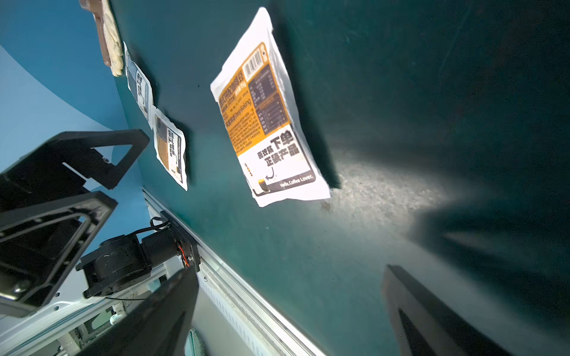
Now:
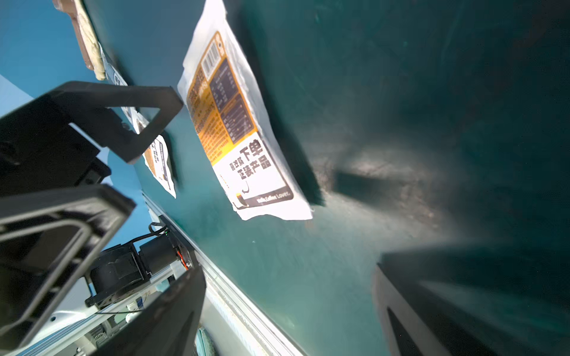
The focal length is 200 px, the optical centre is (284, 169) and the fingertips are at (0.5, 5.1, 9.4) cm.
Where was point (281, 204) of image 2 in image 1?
[303, 187]
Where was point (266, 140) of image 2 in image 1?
[296, 131]
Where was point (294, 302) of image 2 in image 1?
[304, 287]
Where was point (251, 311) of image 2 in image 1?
[257, 302]
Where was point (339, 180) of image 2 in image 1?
[355, 166]
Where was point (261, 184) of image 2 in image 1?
[287, 170]
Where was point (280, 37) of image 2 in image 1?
[316, 51]
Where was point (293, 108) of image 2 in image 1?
[321, 107]
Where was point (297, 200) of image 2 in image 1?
[319, 182]
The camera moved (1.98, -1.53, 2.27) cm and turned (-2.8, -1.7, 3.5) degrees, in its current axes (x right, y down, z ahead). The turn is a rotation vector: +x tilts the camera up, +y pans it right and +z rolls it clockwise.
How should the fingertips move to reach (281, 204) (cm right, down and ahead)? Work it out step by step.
Same point in image 1: (303, 187)
Lens distortion: small
Corrected for the turn = (303, 187) rotated by (2.8, 1.7, -3.5) degrees = (310, 176)
Disparity in x = 310 - 281 = 29 px
Pixels from centre = 310 - 284 = 26 px
Depth = (focal length * move right - pixels from centre * move ahead) / disparity = (200 * 1.98 - 26 * 2.27) / 29 = (396 - 59.02) / 29 = 336.98 / 29 = 11.6 cm
Right of the camera = (x - centre x) * depth / focal length = (281 - 284) * 11.6 / 200 = -0.2 cm
Down from the camera = (y - centre y) * depth / focal length = (204 - 169) * 11.6 / 200 = 2.0 cm
From the fingertips = (right, down, depth) - fingertips = (-0.2, 2.0, 11.6) - (0.5, 5.1, 9.4) = (-0.7, -3.1, 2.2) cm
Between the fingers? no
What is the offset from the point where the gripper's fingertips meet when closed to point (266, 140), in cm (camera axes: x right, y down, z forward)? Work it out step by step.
Same point in image 1: (296, 131)
Lens distortion: small
Corrected for the turn = (296, 131) rotated by (2.8, 1.7, -3.5) degrees = (299, 120)
Disparity in x = 299 - 266 = 33 px
Pixels from centre = 299 - 284 = 15 px
Depth = (focal length * move right - pixels from centre * move ahead) / disparity = (200 * 1.98 - 15 * 2.27) / 33 = (396 - 34.05) / 33 = 361.95 / 33 = 11.0 cm
Right of the camera = (x - centre x) * depth / focal length = (266 - 284) * 11.0 / 200 = -1.0 cm
Down from the camera = (y - centre y) * depth / focal length = (140 - 169) * 11.0 / 200 = -1.6 cm
From the fingertips = (right, down, depth) - fingertips = (-1.0, -1.6, 11.0) - (0.5, 5.1, 9.4) = (-1.5, -6.7, 1.6) cm
Between the fingers? no
